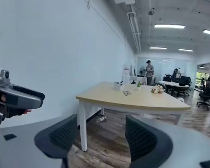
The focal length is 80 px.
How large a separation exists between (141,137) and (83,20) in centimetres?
139.2

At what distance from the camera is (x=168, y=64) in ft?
14.542

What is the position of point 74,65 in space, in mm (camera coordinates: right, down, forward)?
(-407, -238, 943)

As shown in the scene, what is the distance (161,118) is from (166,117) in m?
0.201

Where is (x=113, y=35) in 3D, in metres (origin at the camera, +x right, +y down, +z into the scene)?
(0.270, -1.403, 1.996)

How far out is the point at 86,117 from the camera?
136.0cm

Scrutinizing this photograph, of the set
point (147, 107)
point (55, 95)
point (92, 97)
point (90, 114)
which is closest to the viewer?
point (147, 107)

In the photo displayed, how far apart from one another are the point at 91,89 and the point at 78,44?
2.125ft

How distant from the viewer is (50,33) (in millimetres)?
575

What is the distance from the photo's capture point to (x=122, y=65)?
10.112 ft

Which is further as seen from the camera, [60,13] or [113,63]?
[113,63]

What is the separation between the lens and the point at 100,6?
1197mm

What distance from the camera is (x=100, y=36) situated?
1.419 metres

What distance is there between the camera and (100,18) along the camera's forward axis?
50.06 inches

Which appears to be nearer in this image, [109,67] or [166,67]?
[109,67]

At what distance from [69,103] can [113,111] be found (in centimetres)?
127.1

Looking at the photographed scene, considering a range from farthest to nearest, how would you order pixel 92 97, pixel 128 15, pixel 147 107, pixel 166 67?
pixel 166 67, pixel 128 15, pixel 92 97, pixel 147 107

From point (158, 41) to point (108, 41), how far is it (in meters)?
5.154

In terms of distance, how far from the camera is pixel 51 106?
72.9 cm

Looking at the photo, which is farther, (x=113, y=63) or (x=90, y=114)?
(x=113, y=63)

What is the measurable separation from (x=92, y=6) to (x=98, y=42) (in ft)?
2.363

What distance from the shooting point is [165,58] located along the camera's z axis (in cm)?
455.8

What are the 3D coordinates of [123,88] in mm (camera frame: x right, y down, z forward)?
(242, 55, 1009)
